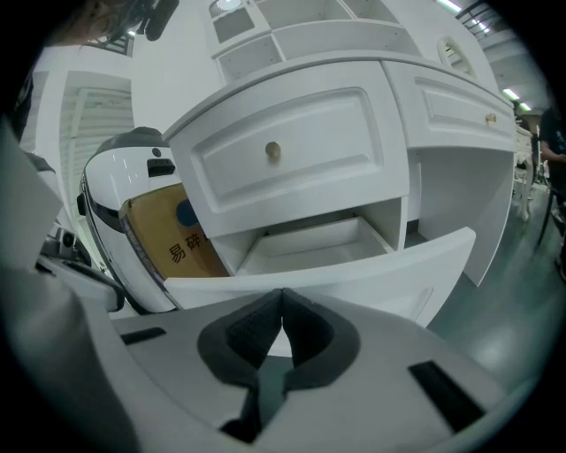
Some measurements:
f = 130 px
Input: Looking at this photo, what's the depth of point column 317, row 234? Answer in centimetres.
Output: ~37.8 centimetres
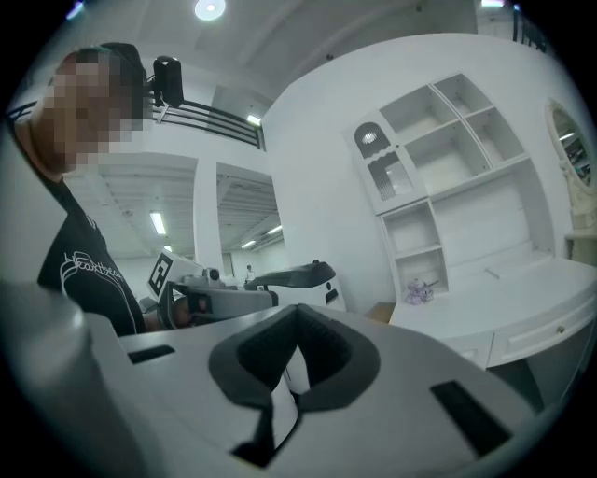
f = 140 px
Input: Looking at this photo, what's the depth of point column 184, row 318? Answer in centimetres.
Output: ~13.4 centimetres
